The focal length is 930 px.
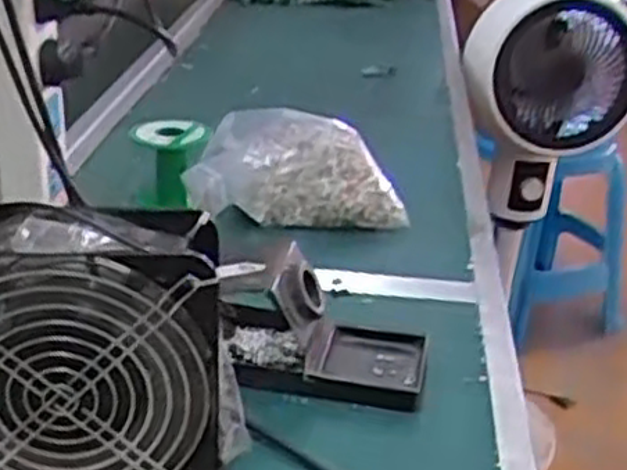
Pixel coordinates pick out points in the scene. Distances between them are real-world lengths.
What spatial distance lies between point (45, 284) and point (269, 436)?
0.570 feet

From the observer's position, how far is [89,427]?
0.443 metres

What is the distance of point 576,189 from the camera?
7.098 ft

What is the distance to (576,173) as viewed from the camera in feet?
6.935

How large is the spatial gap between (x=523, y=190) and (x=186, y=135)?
87.7 centimetres

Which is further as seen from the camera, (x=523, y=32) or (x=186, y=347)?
(x=523, y=32)

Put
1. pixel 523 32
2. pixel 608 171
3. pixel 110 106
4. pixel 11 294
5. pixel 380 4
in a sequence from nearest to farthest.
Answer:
pixel 11 294 < pixel 110 106 < pixel 523 32 < pixel 380 4 < pixel 608 171

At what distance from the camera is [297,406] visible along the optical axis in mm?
563

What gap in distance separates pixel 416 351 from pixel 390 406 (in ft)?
0.189

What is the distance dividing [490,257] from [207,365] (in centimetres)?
37.7

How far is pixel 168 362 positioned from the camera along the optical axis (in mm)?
433

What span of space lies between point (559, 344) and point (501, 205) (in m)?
0.511

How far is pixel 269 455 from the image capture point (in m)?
0.508

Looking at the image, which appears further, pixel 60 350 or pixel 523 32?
pixel 523 32

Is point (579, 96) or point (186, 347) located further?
point (579, 96)

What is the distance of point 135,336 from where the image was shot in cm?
42.3

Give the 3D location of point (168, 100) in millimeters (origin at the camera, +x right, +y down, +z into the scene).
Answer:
(-205, -190, 1312)

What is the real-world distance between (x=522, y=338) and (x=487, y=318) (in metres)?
1.333

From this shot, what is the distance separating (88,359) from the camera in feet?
1.398

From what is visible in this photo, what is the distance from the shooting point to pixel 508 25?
1.444 meters

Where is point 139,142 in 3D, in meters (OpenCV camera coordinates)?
(-0.144, -0.077, 0.764)

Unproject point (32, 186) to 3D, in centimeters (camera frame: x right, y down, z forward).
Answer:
(-19.8, -3.4, 64.8)

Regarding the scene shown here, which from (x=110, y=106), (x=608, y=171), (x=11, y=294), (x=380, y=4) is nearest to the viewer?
(x=11, y=294)
